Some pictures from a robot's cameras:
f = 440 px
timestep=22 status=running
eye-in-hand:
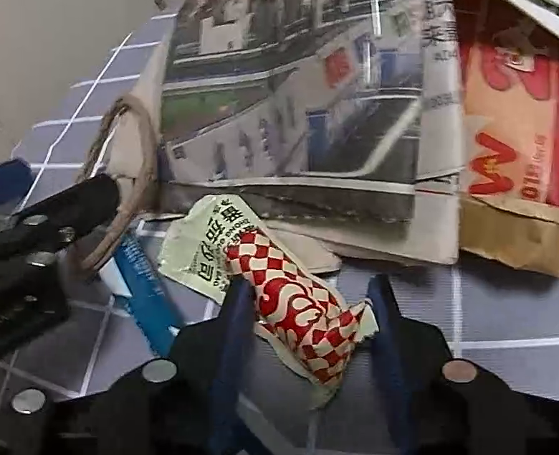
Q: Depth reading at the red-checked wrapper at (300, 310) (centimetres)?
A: The distance between the lens and the red-checked wrapper at (300, 310) is 11.4 centimeters.
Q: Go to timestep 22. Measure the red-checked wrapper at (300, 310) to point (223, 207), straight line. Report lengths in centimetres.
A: A string stretched from the red-checked wrapper at (300, 310) to point (223, 207) would measure 4.3 centimeters.
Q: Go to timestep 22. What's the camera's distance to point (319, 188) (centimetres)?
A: Relative to the camera, point (319, 188) sits at a depth of 11.5 centimeters.
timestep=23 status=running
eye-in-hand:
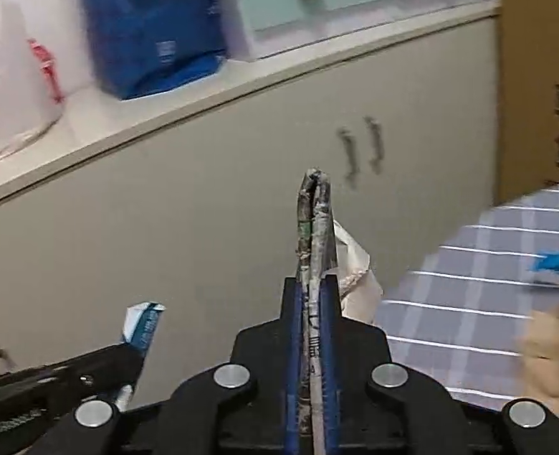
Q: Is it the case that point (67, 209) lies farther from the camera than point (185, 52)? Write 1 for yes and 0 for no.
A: 0
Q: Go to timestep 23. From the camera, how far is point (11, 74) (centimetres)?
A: From where the picture was taken, point (11, 74) is about 57.4 centimeters away.
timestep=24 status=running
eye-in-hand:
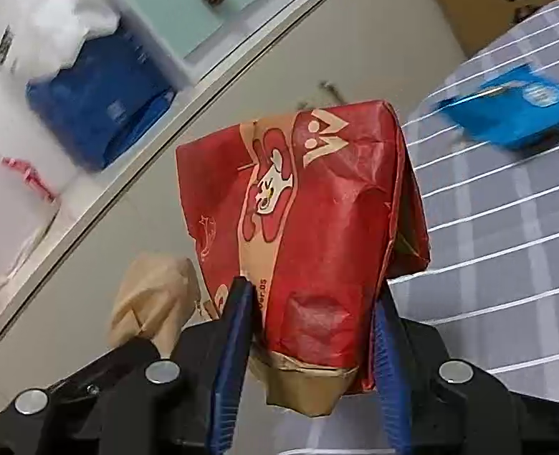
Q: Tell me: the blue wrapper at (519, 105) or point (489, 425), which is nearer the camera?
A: Of the two, the blue wrapper at (519, 105) and point (489, 425), the one nearest the camera is point (489, 425).
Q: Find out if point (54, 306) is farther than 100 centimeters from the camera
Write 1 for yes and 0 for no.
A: 0
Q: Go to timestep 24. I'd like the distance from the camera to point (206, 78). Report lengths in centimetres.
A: The depth of point (206, 78) is 79.0 centimeters.
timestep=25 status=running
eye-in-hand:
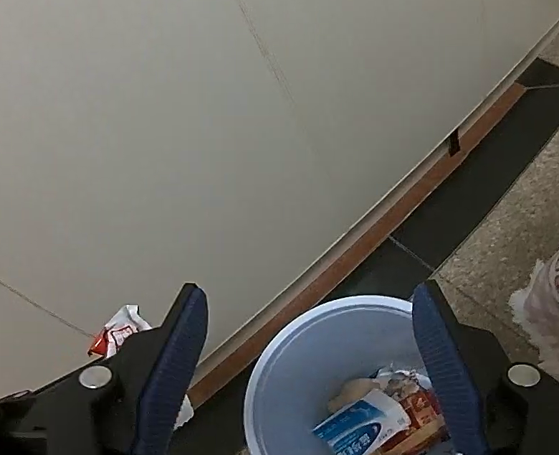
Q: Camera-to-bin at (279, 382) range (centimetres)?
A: The bin at (279, 382) lies at roughly 50.5 centimeters from the camera.
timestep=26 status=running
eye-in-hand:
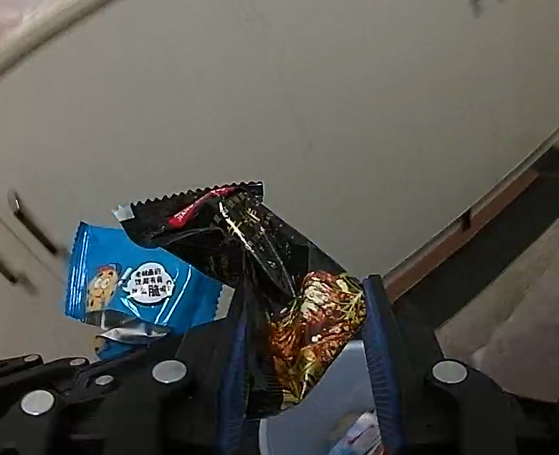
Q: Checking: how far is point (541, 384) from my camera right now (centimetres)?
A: Along the camera's viewing axis, point (541, 384) is 32.3 centimeters out.
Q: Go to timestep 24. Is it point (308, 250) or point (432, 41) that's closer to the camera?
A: Measured from the camera, the closer of point (308, 250) and point (432, 41) is point (308, 250).
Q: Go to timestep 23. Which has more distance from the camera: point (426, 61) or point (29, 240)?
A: Depth comparison of point (29, 240) and point (426, 61): the farther is point (426, 61).
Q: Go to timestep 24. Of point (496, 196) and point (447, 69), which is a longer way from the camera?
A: Comparing point (447, 69) and point (496, 196), the more distant object is point (447, 69).
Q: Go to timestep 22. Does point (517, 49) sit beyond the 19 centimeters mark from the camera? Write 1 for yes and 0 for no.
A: 0
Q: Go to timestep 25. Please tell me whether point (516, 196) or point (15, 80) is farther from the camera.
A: Seen from the camera, of point (516, 196) and point (15, 80) the further one is point (516, 196).
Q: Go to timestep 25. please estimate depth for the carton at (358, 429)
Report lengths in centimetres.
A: The camera sees the carton at (358, 429) at a depth of 58.6 centimeters.
